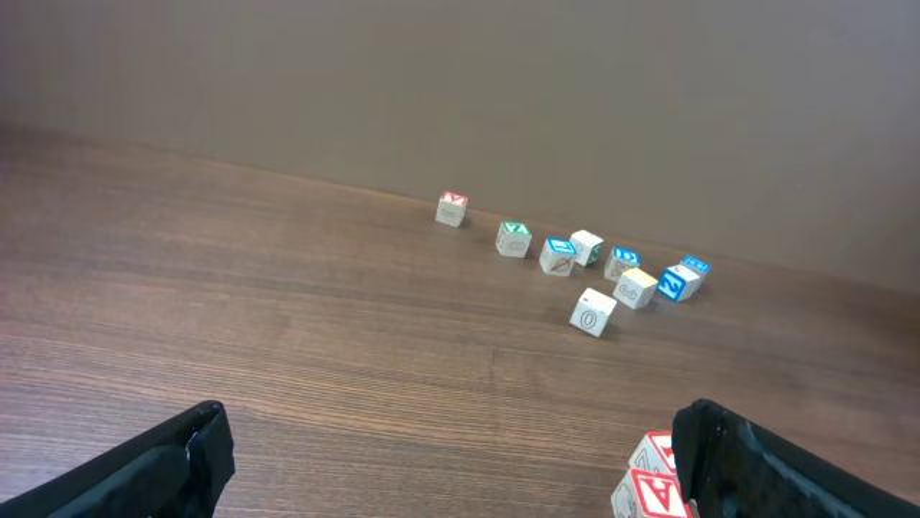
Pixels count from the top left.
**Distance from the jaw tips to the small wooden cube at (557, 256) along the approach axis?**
Only counting the approach direction, the small wooden cube at (557, 256) is forward of the fingertip plane by 0.392 m.

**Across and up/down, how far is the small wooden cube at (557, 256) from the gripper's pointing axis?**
In the end effector's frame, pointing the fingers straight at the small wooden cube at (557, 256) calls for a shift of 0.105 m to the right and 0.150 m down.

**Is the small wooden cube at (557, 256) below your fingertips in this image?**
No.

